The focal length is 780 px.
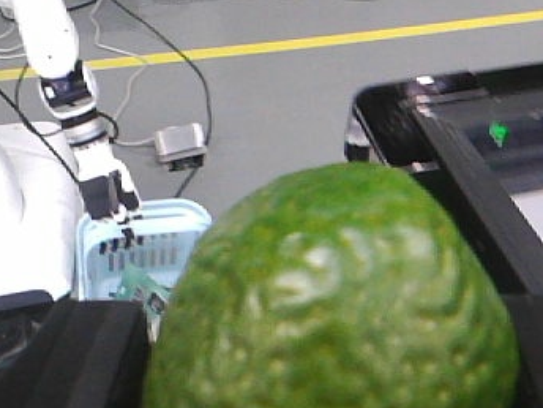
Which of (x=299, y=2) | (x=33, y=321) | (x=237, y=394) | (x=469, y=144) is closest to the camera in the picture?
(x=237, y=394)

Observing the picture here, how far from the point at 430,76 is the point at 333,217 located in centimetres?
56.1

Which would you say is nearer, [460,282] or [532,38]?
[460,282]

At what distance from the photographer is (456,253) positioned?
10.2 centimetres

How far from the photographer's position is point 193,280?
10.9 cm

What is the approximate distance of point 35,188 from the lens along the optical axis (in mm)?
1419

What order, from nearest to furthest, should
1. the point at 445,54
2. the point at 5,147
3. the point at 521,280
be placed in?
1. the point at 521,280
2. the point at 5,147
3. the point at 445,54

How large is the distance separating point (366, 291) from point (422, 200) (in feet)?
0.06

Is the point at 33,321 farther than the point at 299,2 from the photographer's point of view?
No

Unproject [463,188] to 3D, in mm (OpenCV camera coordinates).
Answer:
(135, -10, 544)

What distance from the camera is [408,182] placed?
110mm

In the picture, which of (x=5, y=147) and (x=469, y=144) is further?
(x=5, y=147)

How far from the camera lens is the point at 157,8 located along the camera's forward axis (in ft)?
8.77

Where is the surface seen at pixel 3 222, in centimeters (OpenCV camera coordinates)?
(-43.9, 2.8, 132.5)

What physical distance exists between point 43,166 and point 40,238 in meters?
0.18

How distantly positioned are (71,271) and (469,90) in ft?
2.96

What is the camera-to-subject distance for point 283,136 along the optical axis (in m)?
2.09

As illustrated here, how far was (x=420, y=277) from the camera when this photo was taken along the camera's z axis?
9.7cm

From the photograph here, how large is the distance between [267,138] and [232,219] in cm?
197.8

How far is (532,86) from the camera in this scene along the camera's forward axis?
0.64m

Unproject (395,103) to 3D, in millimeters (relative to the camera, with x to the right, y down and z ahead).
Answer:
(100, -81, 622)

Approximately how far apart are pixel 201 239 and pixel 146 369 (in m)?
0.03

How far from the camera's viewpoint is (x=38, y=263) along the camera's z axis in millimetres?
1310
